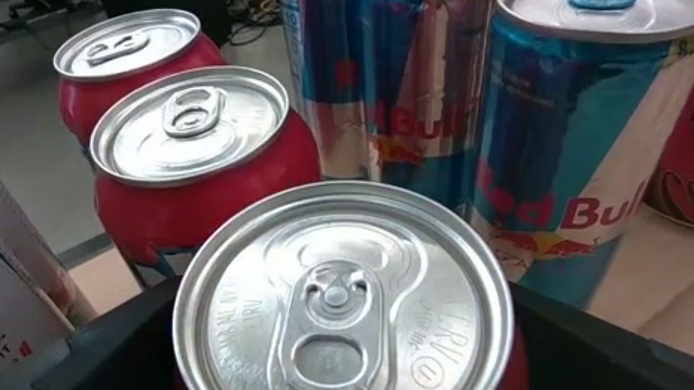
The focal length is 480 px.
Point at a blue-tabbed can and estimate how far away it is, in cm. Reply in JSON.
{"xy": [605, 23], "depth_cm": 11.4}
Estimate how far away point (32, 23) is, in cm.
244.6
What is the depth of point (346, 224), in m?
0.092
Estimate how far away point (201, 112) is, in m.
0.132
